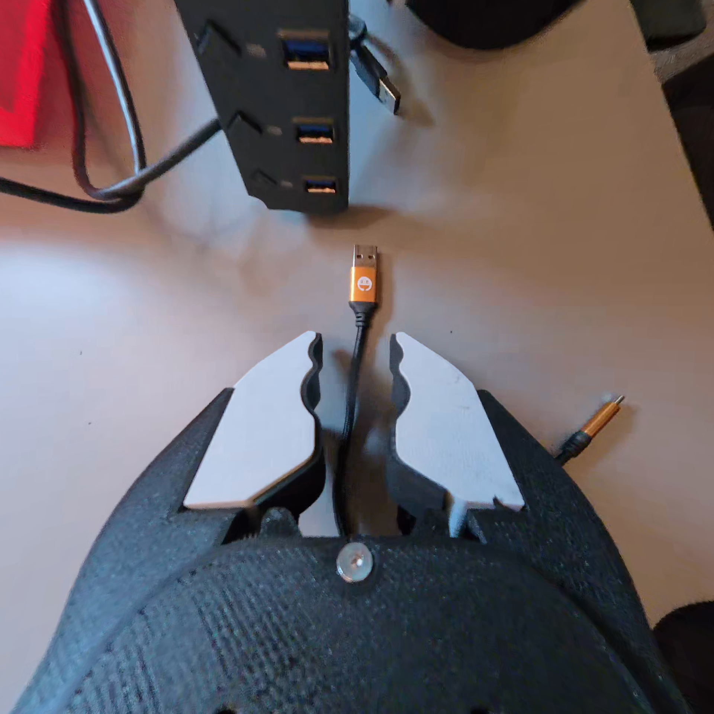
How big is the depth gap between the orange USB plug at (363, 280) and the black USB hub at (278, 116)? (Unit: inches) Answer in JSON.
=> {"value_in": 1.9}
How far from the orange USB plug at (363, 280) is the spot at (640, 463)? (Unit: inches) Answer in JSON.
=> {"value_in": 6.7}
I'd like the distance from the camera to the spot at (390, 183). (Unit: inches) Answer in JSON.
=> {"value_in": 6.4}
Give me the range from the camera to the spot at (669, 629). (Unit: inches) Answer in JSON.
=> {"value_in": 5.6}
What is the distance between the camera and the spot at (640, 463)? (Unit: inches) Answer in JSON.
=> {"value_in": 6.1}
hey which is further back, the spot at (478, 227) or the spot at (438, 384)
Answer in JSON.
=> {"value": "spot at (478, 227)"}
